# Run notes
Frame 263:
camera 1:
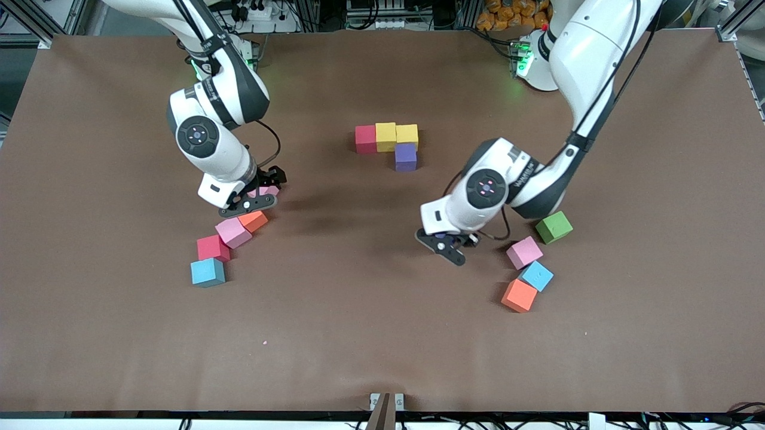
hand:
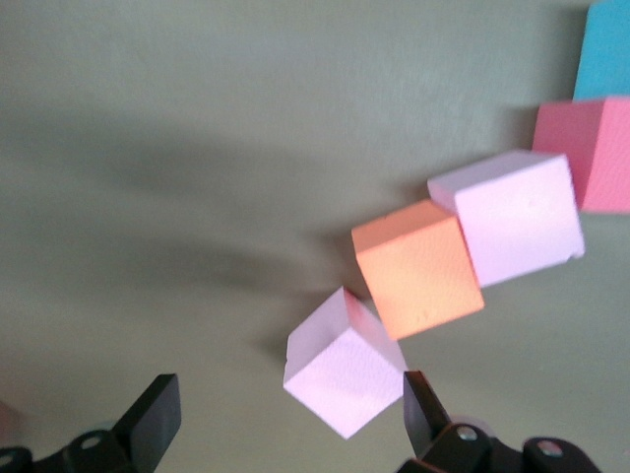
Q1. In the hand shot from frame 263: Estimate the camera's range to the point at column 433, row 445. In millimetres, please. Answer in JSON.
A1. {"answer_mm": 99}

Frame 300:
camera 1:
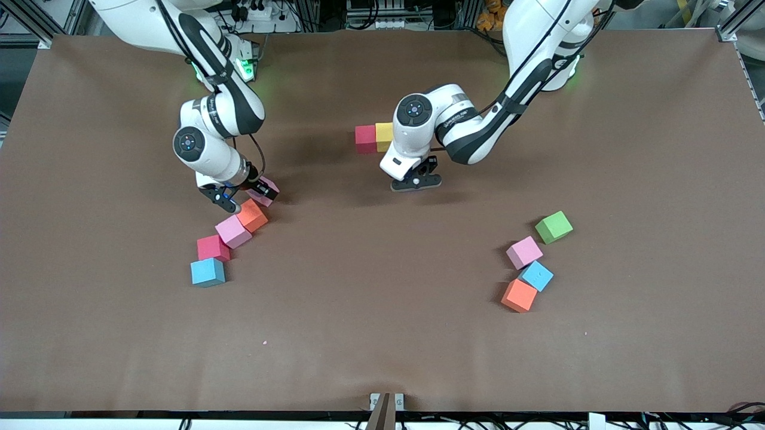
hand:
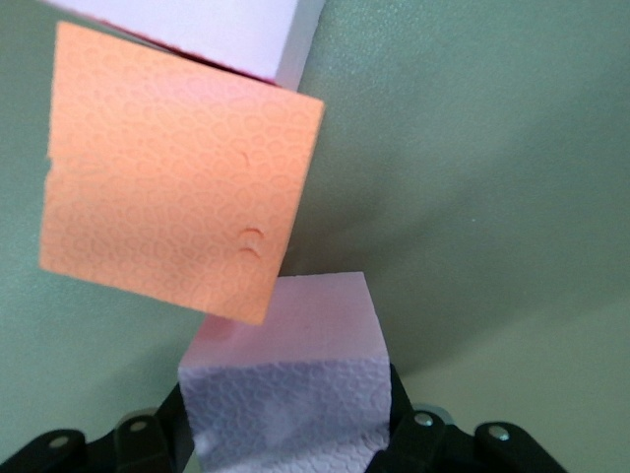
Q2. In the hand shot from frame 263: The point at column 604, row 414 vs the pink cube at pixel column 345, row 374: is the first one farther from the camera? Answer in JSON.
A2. {"answer": true}

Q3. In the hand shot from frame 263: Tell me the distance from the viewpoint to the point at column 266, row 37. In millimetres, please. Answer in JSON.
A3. {"answer_mm": 241}

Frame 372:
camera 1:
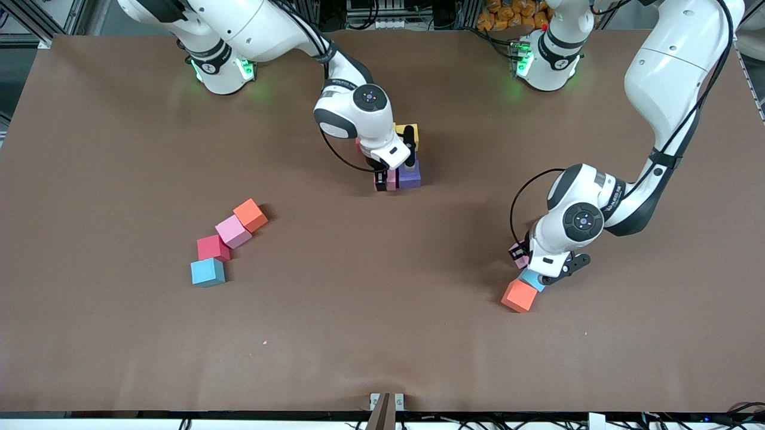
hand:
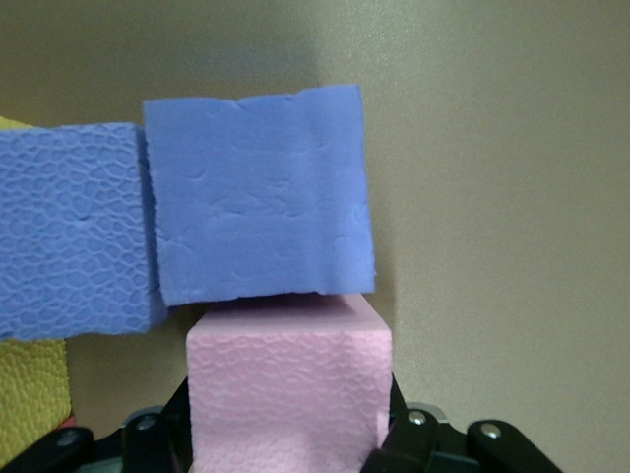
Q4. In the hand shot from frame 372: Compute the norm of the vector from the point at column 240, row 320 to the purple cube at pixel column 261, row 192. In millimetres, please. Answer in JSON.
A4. {"answer_mm": 40}

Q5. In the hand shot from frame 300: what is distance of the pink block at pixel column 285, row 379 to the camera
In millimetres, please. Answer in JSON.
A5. {"answer_mm": 109}

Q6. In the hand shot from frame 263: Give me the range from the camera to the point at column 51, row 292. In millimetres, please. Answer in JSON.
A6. {"answer_mm": 291}

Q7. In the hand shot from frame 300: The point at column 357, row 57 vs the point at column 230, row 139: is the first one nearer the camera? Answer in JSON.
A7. {"answer": false}

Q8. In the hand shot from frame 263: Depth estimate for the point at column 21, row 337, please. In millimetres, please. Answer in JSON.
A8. {"answer_mm": 301}

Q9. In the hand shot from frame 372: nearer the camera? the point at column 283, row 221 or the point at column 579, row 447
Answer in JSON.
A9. {"answer": "point at column 283, row 221"}

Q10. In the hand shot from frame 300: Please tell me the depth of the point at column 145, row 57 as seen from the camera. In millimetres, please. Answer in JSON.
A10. {"answer_mm": 81}

